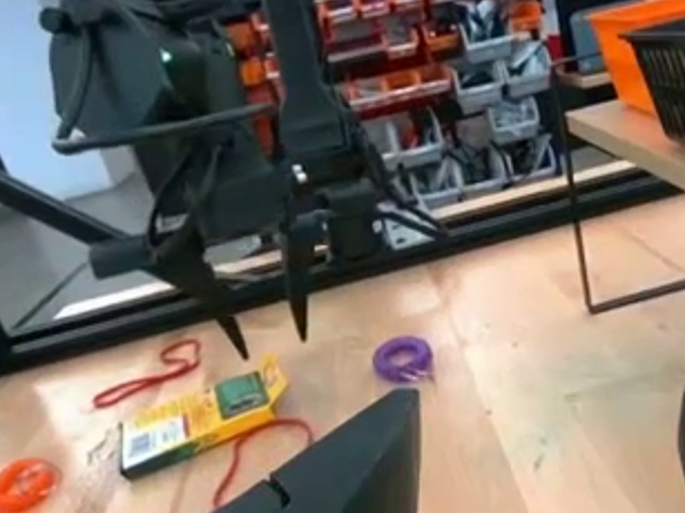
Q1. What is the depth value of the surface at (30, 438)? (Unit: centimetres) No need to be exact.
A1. Close to 59 centimetres.

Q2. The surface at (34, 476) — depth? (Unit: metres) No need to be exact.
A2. It's about 0.52 metres away.

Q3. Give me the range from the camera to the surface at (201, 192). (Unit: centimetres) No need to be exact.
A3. About 44 centimetres from the camera.

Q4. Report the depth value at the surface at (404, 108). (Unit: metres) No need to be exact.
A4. It's roughly 2.33 metres from the lens.

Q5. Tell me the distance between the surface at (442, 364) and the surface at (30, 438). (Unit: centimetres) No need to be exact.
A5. Approximately 32 centimetres.

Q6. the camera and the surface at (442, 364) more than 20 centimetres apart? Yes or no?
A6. yes

